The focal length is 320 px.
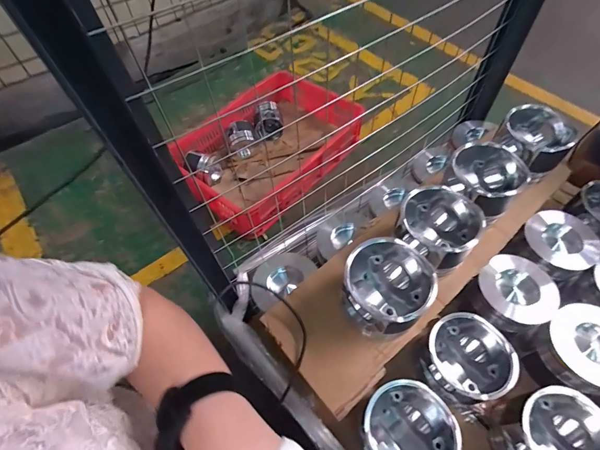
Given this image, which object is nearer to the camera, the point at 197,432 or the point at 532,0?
the point at 197,432

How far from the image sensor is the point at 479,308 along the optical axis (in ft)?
1.76

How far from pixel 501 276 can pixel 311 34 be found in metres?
1.51

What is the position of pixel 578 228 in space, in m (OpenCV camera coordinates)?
(0.504, 0.006, 0.587)

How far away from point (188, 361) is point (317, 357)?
197 mm

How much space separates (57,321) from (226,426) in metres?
0.13

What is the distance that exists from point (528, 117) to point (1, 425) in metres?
0.75

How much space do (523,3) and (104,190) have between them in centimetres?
126.5

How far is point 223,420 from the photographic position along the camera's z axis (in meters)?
0.23

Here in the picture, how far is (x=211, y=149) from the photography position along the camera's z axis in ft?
3.93

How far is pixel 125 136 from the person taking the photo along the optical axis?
375 mm

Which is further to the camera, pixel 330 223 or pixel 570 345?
pixel 330 223

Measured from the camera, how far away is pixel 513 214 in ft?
1.86

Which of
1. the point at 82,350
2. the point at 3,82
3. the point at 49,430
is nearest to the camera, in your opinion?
the point at 49,430

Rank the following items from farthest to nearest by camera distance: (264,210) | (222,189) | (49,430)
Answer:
1. (222,189)
2. (264,210)
3. (49,430)

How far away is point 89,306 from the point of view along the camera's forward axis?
217 millimetres

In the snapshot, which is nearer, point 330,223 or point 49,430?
point 49,430

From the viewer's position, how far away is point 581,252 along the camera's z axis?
52.6 cm

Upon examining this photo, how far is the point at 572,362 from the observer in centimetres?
45.7

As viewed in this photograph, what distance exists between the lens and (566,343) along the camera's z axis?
471 millimetres

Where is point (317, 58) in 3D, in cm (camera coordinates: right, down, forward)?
(8.2, -79.8, 155.2)

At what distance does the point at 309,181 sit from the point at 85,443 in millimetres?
943

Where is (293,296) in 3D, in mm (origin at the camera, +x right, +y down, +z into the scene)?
(-11, 111, 502)
